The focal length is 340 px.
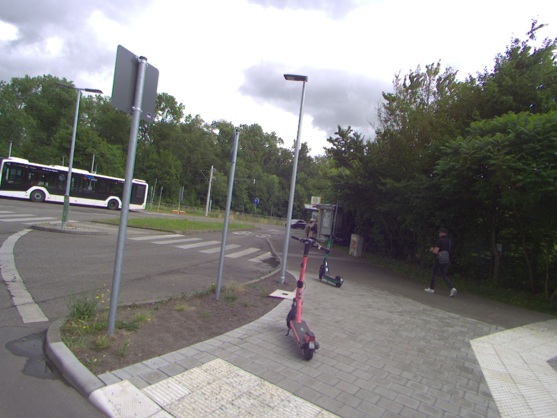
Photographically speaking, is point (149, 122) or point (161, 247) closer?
point (149, 122)

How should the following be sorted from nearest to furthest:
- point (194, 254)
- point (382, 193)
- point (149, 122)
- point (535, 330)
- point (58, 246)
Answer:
point (149, 122)
point (535, 330)
point (58, 246)
point (194, 254)
point (382, 193)

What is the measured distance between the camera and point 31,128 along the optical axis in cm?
6921

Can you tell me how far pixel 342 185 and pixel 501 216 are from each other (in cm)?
637

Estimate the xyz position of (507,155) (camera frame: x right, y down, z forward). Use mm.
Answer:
(5909, -1311, 8916)

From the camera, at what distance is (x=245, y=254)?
48.7 ft

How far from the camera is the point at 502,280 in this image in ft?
37.4

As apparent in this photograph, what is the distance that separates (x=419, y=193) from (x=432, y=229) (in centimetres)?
145

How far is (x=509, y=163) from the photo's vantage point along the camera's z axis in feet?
28.1

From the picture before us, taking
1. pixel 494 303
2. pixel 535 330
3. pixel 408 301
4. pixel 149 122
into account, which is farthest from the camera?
pixel 494 303

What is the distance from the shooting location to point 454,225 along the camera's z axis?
12.9 meters

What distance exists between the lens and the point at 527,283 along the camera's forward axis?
11807 mm

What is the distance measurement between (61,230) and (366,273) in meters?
11.2

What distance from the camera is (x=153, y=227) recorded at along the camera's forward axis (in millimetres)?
18250

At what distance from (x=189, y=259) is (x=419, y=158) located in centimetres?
993

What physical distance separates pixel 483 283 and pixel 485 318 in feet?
18.9

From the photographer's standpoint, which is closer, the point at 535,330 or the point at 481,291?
the point at 535,330

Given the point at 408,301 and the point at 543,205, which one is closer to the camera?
the point at 408,301

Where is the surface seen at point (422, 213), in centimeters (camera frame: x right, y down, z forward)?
(586, 17, 1401)

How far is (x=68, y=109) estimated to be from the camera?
69169mm

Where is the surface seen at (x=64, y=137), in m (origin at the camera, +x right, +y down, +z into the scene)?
(-31.07, -9.98, 50.23)

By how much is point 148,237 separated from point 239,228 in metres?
14.4

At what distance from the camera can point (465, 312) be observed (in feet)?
23.8
